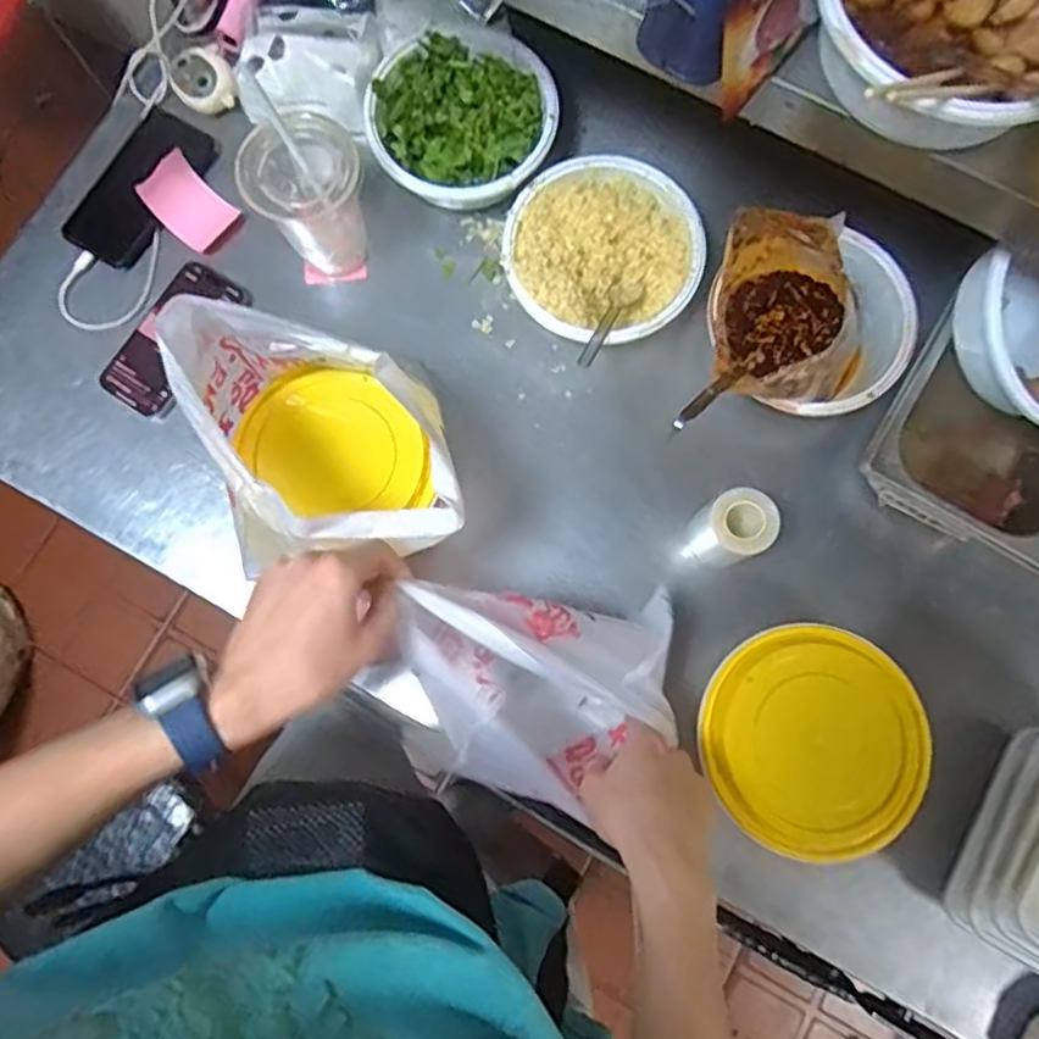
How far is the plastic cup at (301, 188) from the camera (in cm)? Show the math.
Opposite edges: (306, 109), (306, 266)
Physical size ≈ 13.6 cm
Apparent size = 266 − 109 = 157 px
Focal length ≈ 750 px
Depth = focal length × physical size / apparent size = 750 × 13.6 / 157 = 65.0 cm
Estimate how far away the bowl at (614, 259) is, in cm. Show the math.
Opposite edges: (500, 249), (707, 251)
Physical size ≈ 18.4 cm
Apparent size = √((707 − 500)² + (251 − 249)²) = 207 px
Depth = focal length × physical size / apparent size = 750 × 18.4 / 207 = 66.7 cm
